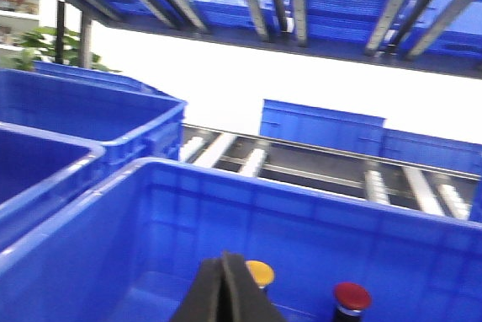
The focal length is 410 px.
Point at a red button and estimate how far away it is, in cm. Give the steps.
Position in the image: (350, 293)
Edges: (335, 296), (370, 296)
Size in the image = 370 − 335 = 35 px
Physical size ≈ 3.6 cm
Distance from the camera = focal length × physical size / size in the image = 410 × 3.6 / 35 = 42.2 cm
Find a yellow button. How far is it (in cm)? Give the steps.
Position in the image: (262, 272)
Edges: (256, 261), (268, 284)
Size in the image = √((268 − 256)² + (284 − 261)²) = 26 px
Physical size ≈ 2.9 cm
Distance from the camera = focal length × physical size / size in the image = 410 × 2.9 / 26 = 45.7 cm
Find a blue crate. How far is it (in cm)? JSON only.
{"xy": [13, 174], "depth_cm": 52.9}
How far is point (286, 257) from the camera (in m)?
0.471
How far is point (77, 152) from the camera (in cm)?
48.7
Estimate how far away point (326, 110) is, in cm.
111.6
